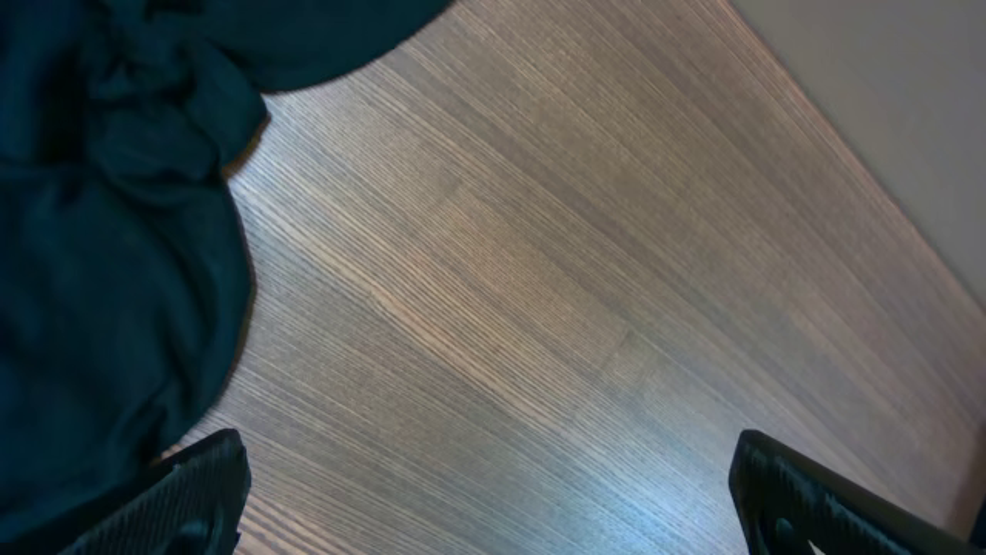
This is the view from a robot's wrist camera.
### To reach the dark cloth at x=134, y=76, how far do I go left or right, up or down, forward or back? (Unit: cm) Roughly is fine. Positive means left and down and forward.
18, -5, 19

